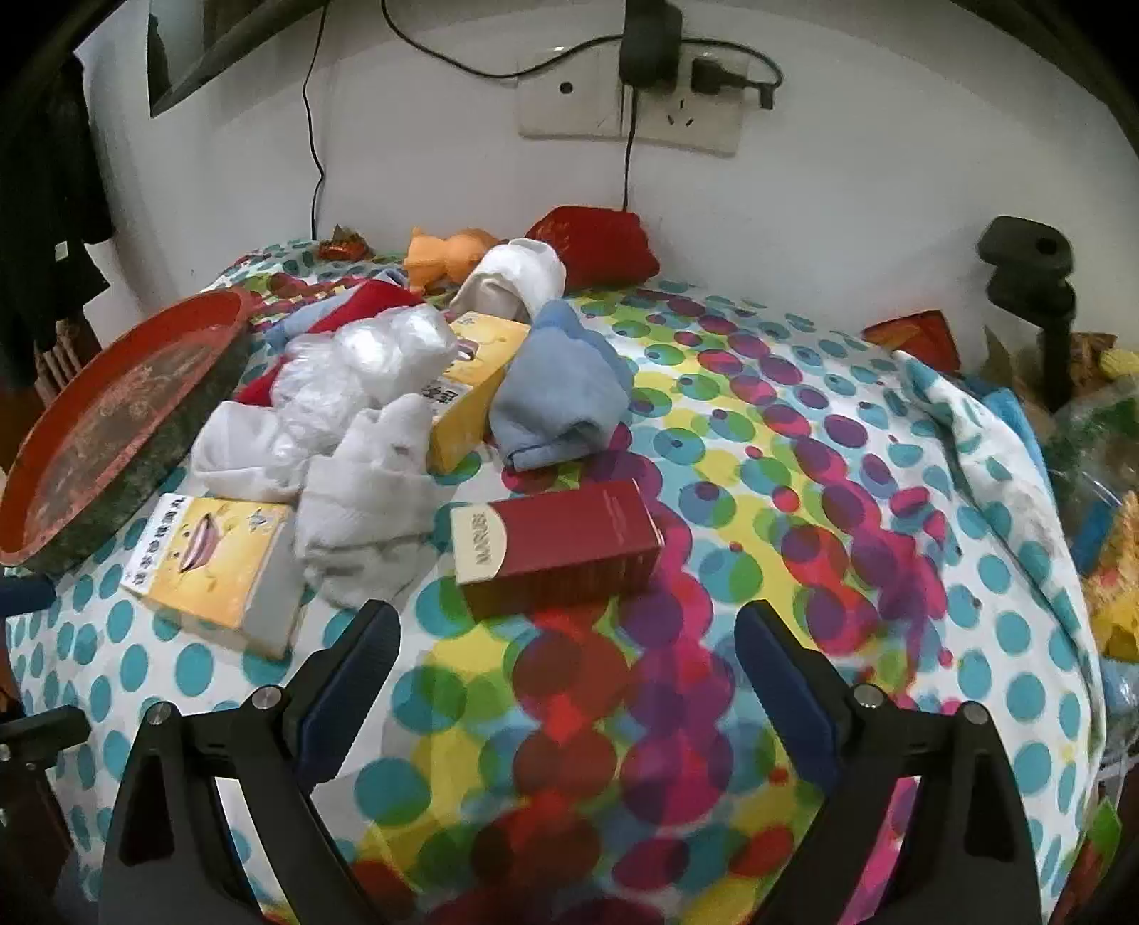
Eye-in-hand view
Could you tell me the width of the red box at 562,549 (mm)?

I'd say 38 mm.

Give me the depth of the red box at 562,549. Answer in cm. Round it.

It's 13 cm away.

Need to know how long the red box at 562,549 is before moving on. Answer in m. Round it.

About 0.06 m, I think.

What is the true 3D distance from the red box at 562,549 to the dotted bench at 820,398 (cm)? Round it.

It comes to 19 cm.

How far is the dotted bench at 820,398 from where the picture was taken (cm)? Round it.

Its depth is about 22 cm.

